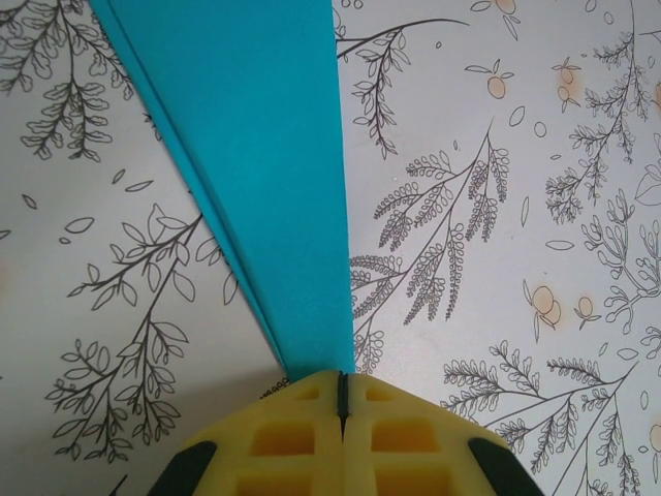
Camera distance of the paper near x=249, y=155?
Looks like 9.4 cm.
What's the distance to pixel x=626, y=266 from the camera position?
Somewhere near 15.1 cm.
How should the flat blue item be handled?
Gently by an edge, without creasing it.
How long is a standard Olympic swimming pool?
50 metres
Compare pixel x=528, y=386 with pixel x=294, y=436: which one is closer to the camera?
Pixel x=294, y=436 is closer.
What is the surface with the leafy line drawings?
It is a white sheet or covering printed with a botanical pattern.
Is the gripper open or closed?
It looks closed.
